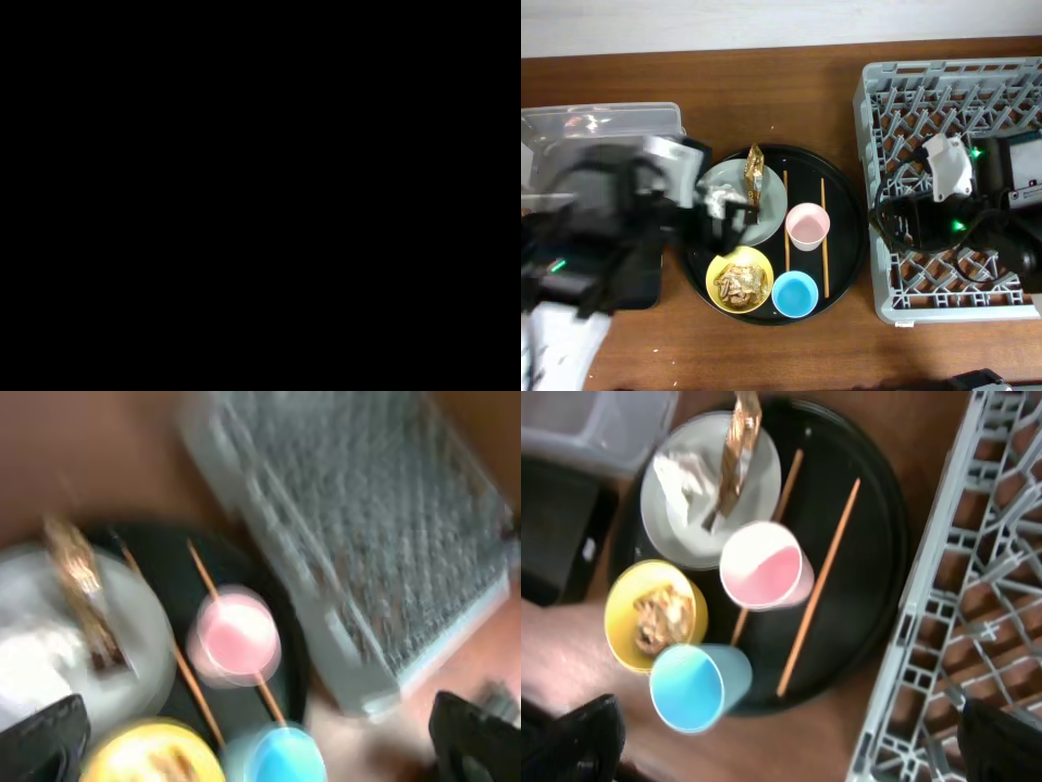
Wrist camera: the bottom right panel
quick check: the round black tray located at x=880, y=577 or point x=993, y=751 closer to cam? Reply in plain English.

I'd say point x=993, y=751.

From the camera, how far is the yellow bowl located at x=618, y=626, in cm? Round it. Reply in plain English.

Maybe 41cm.

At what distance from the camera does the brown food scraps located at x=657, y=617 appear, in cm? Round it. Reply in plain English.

41cm.

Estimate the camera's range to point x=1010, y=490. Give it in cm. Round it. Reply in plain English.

32cm, roughly.

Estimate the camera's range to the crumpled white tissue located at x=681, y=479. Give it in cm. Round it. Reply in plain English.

Looks like 41cm.

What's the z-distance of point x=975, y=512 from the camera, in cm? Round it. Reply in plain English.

I'd say 33cm.

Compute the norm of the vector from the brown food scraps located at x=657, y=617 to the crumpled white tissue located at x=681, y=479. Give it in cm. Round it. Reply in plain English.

approx 16cm

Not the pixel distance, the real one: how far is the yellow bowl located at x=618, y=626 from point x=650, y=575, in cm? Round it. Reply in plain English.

Around 7cm, point to point.

